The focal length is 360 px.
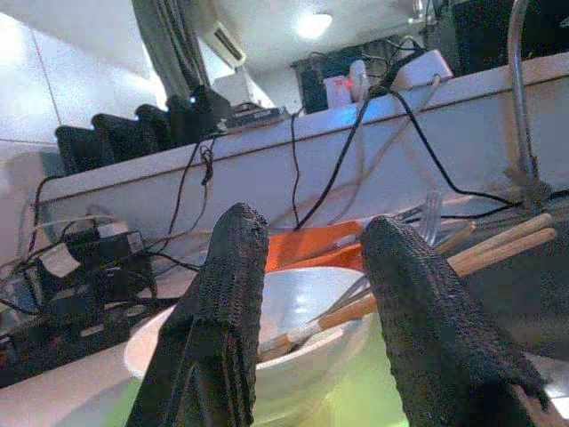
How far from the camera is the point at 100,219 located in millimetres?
680

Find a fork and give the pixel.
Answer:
[429,213]

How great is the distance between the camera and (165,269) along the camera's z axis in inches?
26.32

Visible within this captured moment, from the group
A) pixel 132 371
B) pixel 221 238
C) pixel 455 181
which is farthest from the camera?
pixel 455 181

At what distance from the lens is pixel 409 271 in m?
0.073

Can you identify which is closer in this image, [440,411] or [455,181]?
[440,411]

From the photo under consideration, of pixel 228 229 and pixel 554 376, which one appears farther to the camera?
pixel 554 376

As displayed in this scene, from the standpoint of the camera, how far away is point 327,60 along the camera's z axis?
0.660m

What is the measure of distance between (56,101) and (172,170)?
389mm

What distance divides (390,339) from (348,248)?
0.294 metres

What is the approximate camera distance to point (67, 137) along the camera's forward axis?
70.1 centimetres

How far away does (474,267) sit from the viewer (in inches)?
6.62

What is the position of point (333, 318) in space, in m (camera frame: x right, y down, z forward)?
(0.025, 0.056, 0.193)

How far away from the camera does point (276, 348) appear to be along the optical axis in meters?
0.221

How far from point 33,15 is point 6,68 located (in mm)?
191

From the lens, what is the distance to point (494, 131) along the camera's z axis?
0.579 m

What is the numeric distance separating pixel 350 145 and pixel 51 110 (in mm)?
655

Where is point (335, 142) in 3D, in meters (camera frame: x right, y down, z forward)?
(0.081, -0.121, 0.604)
